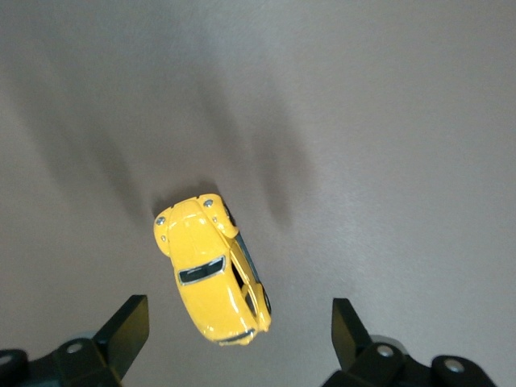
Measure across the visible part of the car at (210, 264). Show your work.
Real span ≈ 9.3 cm
Endpoints: (182, 201), (246, 344)
Apparent span = √((246 - 182)² + (344 - 201)²) = 157 px
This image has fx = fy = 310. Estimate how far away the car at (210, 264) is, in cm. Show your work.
Distance from the camera = focal length × real span / apparent span = 310 × 9.3 / 157 = 18.4 cm
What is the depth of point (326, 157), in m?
0.20
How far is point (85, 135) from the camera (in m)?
0.19
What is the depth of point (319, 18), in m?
0.18
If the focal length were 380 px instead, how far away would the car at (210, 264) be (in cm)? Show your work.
Distance from the camera = focal length × real span / apparent span = 380 × 9.3 / 157 = 22.5 cm
